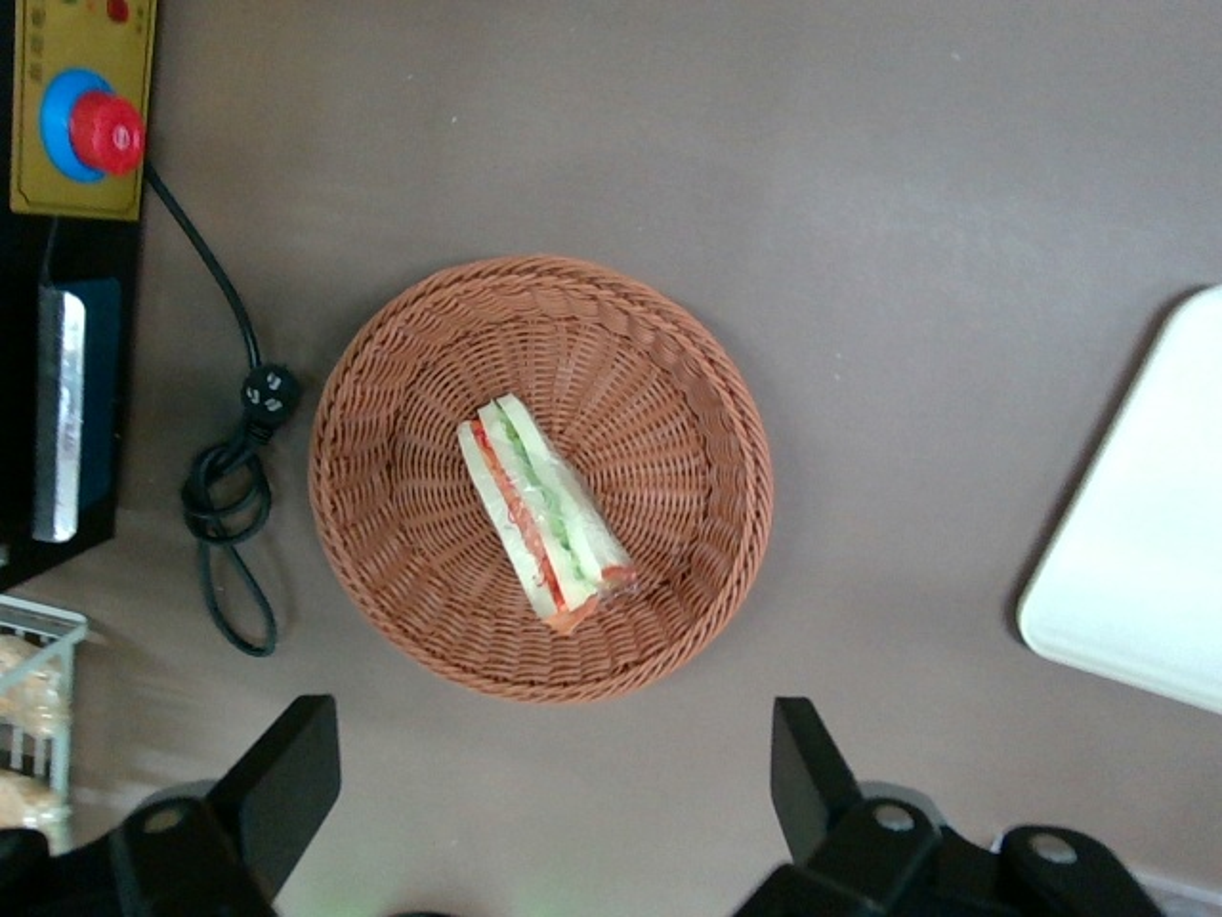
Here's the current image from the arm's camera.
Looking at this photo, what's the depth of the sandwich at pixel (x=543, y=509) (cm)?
Around 42.8 centimetres
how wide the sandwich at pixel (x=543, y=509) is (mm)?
Around 58 millimetres
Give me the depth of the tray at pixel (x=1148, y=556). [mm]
Around 502 millimetres
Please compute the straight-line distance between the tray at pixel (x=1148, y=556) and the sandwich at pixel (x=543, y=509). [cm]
Around 41.4 centimetres
